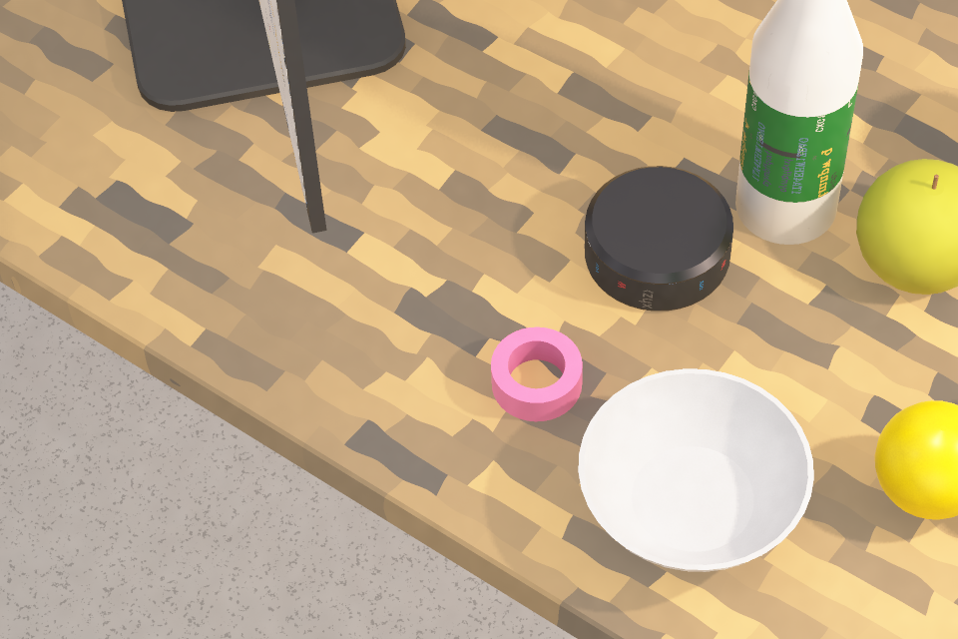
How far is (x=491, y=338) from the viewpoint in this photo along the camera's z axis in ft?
4.17

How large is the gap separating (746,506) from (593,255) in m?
0.17

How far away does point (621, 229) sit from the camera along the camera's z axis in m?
1.27

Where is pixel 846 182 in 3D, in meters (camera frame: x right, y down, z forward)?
(0.219, -0.082, 1.327)

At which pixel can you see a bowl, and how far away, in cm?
(696,469), 121.1 cm

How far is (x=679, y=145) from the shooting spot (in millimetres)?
1347

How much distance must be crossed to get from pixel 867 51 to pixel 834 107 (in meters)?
0.19

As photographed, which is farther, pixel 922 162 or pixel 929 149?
pixel 929 149

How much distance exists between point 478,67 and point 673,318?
22.3 centimetres

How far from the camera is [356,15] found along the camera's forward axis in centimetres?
140.3

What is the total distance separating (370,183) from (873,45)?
0.33m

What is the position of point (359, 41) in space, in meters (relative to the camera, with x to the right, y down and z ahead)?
(-0.075, -0.174, 1.390)

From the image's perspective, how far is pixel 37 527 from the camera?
228.3cm

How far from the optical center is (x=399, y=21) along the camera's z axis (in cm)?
139.9

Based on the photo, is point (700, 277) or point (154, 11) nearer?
point (700, 277)

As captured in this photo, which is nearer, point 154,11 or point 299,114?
point 299,114

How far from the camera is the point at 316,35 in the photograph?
4.573ft

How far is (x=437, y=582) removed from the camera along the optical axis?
7.327 ft
